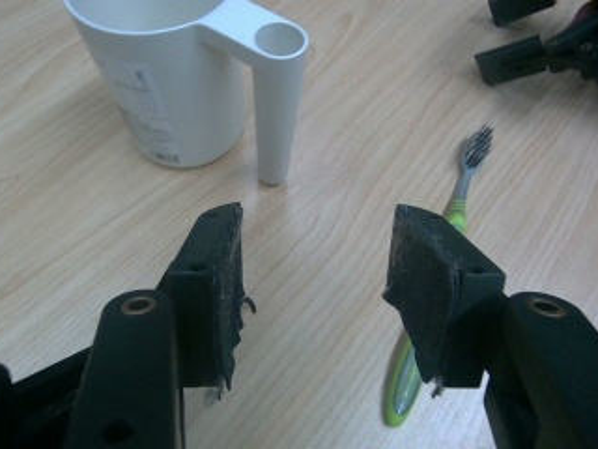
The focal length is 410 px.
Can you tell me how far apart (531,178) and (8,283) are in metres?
0.30

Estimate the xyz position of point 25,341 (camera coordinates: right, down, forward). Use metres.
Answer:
(-0.133, 0.057, 0.189)

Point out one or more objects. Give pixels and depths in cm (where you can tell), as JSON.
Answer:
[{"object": "green toothbrush", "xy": [458, 214]}, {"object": "white handled cup", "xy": [185, 79], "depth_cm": 17.8}]

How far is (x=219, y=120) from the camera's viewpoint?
213 millimetres

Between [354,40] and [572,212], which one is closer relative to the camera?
[572,212]

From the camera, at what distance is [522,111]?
11.11 inches

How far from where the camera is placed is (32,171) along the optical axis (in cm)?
23.1

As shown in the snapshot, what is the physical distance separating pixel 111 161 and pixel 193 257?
189 mm

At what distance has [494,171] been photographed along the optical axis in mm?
257

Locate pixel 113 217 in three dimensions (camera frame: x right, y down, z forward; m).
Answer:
(-0.105, -0.004, 0.222)

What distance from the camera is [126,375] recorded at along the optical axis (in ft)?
0.18

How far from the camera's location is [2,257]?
20.7 centimetres

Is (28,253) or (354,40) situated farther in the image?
(354,40)

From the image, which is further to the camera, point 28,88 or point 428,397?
point 28,88

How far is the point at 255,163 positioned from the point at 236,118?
0.100 ft

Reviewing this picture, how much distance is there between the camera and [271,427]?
0.18 meters

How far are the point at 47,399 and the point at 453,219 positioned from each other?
0.674ft

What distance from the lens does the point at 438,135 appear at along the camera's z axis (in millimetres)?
266
